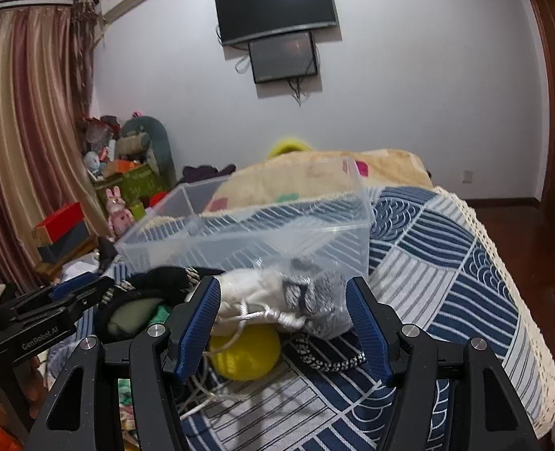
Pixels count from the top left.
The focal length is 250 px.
From the viewpoint of this photo, the yellow ball seen at [244, 353] is 136 millimeters away.
Seen from the camera, the point at [356, 255] lies at a depth of 184 millimeters.
From the viewpoint of this photo, the point at [439, 247] is 201 millimeters away.
The estimated distance from the point at [433, 329] to the yellow ball seen at [244, 353] is 134 millimeters.
Measured from the camera, the bin seen at [248, 236] is 186 millimeters away.
Seen from the camera, the point at [315, 240] lies at a depth of 178 millimeters.
From the camera's viewpoint, the closer of the point at [241, 398] and the point at [433, 79] is the point at [241, 398].
